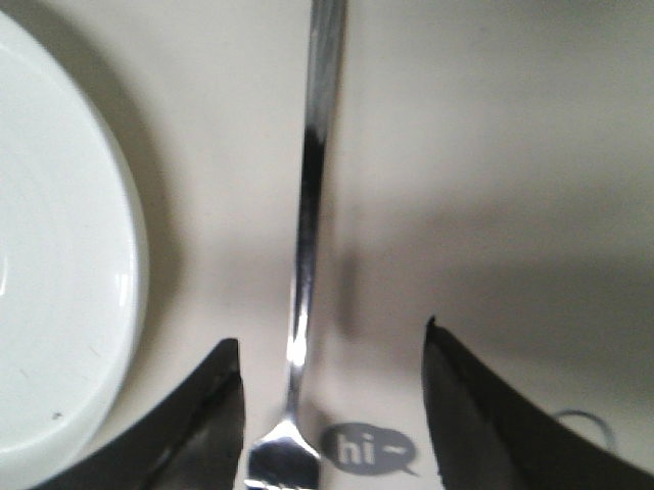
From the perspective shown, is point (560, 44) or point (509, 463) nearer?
point (509, 463)

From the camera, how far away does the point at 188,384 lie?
0.091m

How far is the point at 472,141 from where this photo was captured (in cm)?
14.5

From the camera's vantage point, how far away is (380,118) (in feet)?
0.491

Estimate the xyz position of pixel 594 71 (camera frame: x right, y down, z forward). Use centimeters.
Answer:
(7.3, -4.3, 13.6)

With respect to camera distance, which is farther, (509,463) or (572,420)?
(572,420)

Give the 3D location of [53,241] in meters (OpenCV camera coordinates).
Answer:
(-0.093, 0.003, 0.175)

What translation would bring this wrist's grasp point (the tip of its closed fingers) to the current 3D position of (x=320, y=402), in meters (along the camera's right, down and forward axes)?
(-0.004, 0.023, 0.048)

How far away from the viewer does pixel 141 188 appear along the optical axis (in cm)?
16.5

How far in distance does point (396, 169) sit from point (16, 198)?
131 millimetres

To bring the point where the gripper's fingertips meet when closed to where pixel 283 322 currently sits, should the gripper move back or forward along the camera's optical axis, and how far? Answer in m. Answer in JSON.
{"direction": "forward", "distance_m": 0.046}

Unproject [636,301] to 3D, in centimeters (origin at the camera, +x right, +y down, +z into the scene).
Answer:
(8.8, 1.9, 14.2)

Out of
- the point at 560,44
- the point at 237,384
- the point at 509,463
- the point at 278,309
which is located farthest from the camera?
the point at 278,309

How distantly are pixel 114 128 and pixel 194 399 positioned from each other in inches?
4.32

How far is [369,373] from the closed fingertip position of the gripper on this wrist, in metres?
0.047

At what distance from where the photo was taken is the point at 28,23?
0.165m

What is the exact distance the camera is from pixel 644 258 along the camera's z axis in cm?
14.0

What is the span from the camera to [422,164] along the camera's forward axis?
14.9cm

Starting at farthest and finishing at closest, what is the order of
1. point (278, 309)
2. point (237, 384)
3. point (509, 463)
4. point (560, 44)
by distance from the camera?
point (278, 309) > point (560, 44) > point (237, 384) > point (509, 463)

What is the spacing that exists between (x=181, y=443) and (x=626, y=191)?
0.130 meters

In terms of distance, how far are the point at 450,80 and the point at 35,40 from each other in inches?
5.13

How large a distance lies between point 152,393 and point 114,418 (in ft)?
0.060

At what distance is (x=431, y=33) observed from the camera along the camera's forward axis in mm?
144

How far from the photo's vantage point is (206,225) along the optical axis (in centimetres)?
16.1

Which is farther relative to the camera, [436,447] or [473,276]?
[473,276]

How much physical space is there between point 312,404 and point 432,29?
12.1cm

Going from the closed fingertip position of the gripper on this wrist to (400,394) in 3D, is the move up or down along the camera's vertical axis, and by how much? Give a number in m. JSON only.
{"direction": "down", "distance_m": 0.019}
